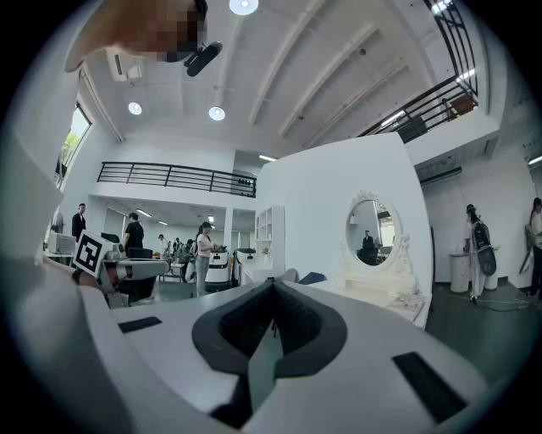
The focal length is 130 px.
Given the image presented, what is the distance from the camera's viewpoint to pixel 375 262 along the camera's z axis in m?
0.846

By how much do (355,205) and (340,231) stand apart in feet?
0.947

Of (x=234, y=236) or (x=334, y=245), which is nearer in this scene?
(x=334, y=245)

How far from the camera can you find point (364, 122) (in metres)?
3.073

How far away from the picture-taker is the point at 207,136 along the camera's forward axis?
11.221 ft

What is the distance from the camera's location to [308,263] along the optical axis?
1.544 metres

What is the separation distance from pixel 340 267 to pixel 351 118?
14.663 ft

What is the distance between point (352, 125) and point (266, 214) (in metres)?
4.132

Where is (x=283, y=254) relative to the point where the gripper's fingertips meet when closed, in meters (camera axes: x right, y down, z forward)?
(0.148, 0.602, 1.998)

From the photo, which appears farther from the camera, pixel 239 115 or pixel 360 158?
pixel 239 115

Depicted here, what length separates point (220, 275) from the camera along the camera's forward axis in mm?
2894

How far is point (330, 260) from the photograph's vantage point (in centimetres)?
124.6

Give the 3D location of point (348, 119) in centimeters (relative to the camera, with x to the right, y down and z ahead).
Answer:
(235.6, -308.7, 317.2)

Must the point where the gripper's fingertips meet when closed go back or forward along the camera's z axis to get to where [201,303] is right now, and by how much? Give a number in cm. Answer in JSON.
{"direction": "back", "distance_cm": 4.0}

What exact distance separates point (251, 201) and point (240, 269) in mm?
2025

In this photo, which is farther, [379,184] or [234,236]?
[234,236]

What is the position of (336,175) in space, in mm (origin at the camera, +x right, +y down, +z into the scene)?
(637, -425, 1210)

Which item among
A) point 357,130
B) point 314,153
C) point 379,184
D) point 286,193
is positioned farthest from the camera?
point 357,130

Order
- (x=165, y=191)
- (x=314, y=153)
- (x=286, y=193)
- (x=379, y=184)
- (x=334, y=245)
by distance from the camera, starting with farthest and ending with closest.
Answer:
(x=165, y=191) → (x=286, y=193) → (x=314, y=153) → (x=334, y=245) → (x=379, y=184)

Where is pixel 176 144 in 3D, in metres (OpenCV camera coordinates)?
(-3.049, -2.220, 3.058)

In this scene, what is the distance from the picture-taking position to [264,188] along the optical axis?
2989 millimetres

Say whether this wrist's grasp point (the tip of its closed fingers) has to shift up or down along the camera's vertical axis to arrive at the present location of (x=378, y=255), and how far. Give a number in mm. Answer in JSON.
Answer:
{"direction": "down", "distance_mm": 266}

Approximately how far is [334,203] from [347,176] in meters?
0.298

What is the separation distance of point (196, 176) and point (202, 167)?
36.4cm

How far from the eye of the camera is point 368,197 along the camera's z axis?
2.969 feet

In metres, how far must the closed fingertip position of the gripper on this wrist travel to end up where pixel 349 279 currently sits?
1.188

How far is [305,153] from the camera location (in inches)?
65.52
